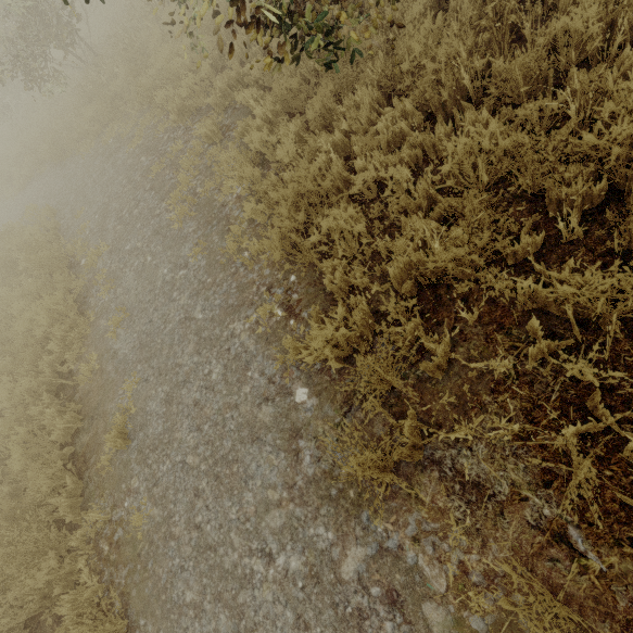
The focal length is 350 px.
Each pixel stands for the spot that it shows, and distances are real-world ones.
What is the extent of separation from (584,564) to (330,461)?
1.74 m

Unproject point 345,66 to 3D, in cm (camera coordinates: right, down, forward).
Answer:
(38, -331, 471)

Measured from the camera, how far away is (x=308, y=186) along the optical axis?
3.78 m

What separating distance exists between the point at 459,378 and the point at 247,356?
2311 millimetres

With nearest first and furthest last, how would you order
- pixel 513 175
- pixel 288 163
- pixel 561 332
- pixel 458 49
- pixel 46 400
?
pixel 561 332, pixel 513 175, pixel 458 49, pixel 288 163, pixel 46 400

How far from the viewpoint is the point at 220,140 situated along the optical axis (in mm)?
6632

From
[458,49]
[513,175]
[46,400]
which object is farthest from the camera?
[46,400]

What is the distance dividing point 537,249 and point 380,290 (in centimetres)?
132

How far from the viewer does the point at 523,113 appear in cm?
309

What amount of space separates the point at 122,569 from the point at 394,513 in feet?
10.5

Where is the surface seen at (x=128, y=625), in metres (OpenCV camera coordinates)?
(-1.89, 3.11, 3.35)

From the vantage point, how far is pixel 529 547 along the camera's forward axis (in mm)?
2169

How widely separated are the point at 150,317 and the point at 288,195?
9.84ft

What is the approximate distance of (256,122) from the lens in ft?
18.3

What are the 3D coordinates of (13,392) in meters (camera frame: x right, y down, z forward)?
(-5.32, 1.33, 5.88)

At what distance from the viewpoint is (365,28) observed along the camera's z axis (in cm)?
326

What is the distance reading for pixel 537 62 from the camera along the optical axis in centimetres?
330

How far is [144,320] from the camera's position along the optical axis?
17.9ft

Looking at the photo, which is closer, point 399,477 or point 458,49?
point 399,477

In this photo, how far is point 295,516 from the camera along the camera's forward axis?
2.97m

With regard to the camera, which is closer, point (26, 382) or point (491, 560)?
point (491, 560)

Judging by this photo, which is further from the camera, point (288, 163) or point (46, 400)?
point (46, 400)

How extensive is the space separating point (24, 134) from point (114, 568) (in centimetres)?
2098
